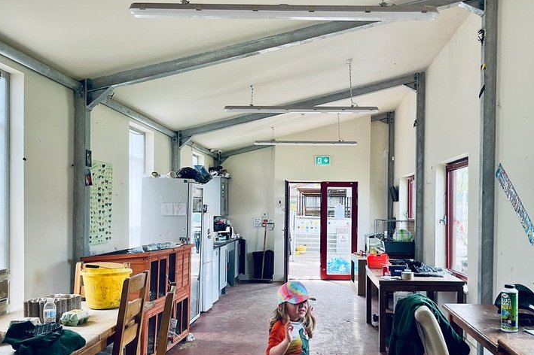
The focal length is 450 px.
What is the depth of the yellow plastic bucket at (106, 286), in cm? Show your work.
Edges: (81, 273), (131, 273)
True size ≈ 33.1 cm
Size in the image = 131 − 81 = 50 px
Depth = focal length × true size / size in the image = 450 × 33.1 / 50 = 297.9 cm
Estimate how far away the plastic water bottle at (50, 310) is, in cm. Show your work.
Edges: (49, 297), (50, 323)
True size ≈ 14.8 cm
Size in the image = √((50 − 49)² + (323 − 297)²) = 26 px
Depth = focal length × true size / size in the image = 450 × 14.8 / 26 = 256.2 cm
